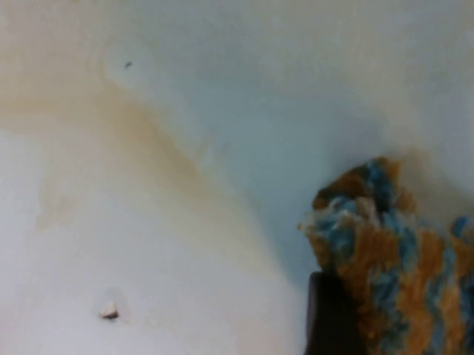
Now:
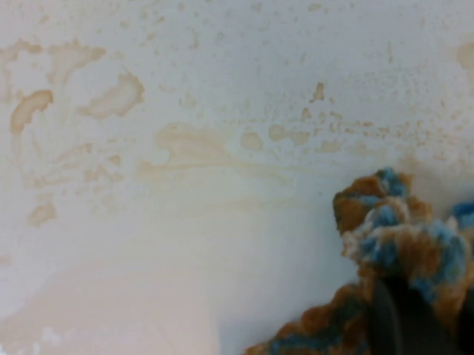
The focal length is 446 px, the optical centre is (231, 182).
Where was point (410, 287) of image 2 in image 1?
on the gripper
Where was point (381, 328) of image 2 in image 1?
on the gripper
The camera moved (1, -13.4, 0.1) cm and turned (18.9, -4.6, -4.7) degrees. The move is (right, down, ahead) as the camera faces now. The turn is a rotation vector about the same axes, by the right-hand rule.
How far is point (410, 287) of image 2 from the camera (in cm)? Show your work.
Match in image 1: it moves with the camera, so can't triangulate
Depth ≈ 10.3 cm
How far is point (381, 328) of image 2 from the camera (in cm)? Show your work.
Match in image 1: it moves with the camera, so can't triangulate
Depth ≈ 11.2 cm
